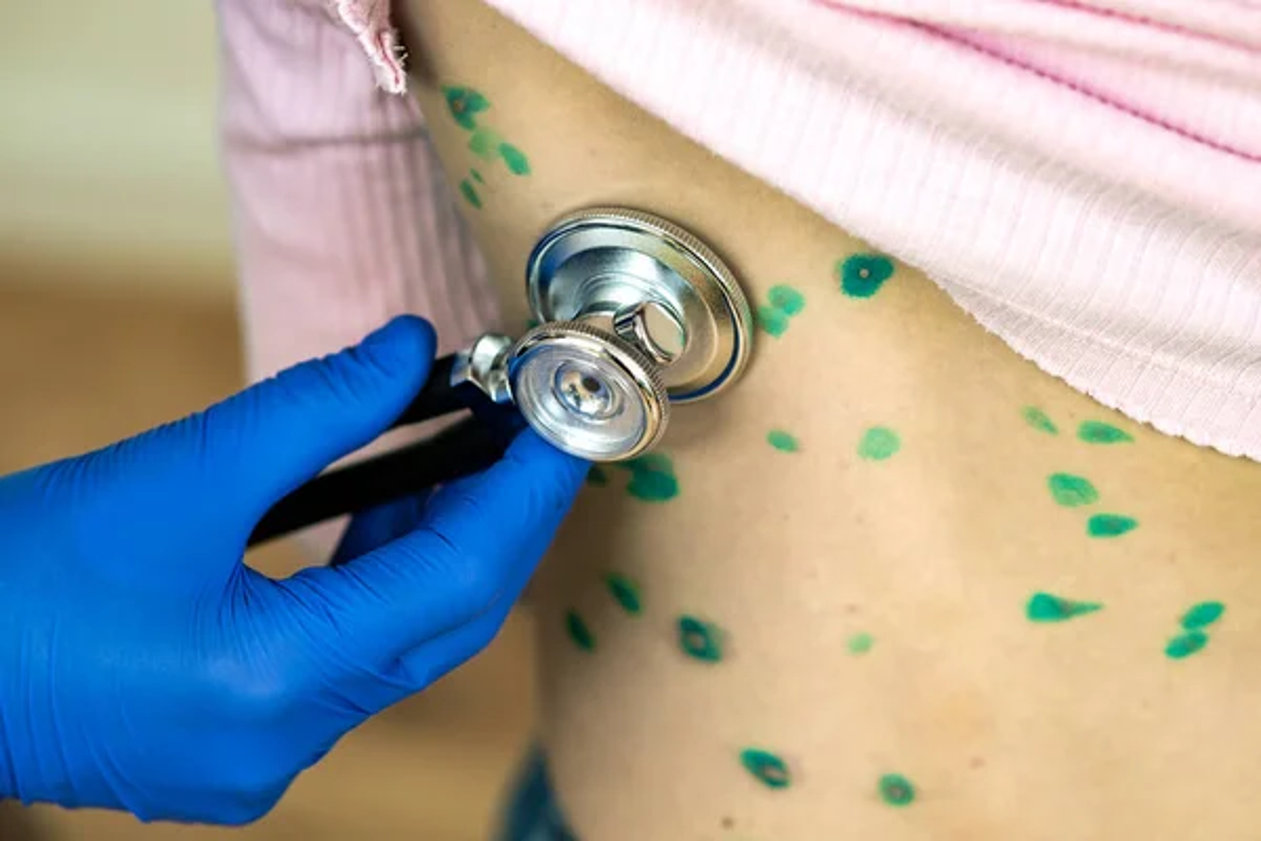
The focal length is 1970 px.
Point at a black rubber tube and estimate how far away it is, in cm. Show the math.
Location: (383, 478)
Opposite edges: (251, 535), (501, 436)
Size in pixels = sqrt((501 - 251)**2 + (535 - 436)**2) = 269 px
Real size ~ 5.2 cm
Distance = focal length * real size / size in pixels = 1970 * 5.2 / 269 = 38.1 cm
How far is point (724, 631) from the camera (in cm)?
36.3
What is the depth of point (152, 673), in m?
0.368
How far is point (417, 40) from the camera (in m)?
0.317
